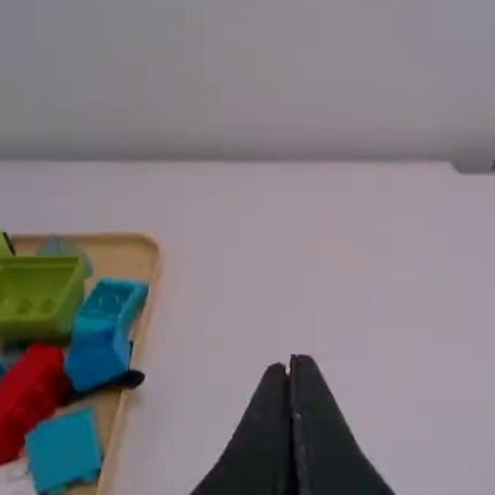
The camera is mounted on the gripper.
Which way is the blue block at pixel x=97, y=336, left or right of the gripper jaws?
left
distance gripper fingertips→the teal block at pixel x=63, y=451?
Around 20.6cm to the teal block at pixel x=63, y=451.
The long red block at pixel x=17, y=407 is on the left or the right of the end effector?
Left, that's it.
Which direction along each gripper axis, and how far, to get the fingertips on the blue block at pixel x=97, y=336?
Shift 12.6cm left, 12.8cm down and 16.3cm forward.
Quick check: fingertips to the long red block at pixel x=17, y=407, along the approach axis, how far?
Still 11.0cm.
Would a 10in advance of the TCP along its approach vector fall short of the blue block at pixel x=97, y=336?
no
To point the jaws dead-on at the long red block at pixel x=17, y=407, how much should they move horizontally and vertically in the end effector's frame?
Move the gripper 15.2cm left and 13.3cm down.
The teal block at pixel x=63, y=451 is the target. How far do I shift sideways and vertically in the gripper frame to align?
It's 11.9cm left and 14.2cm down.
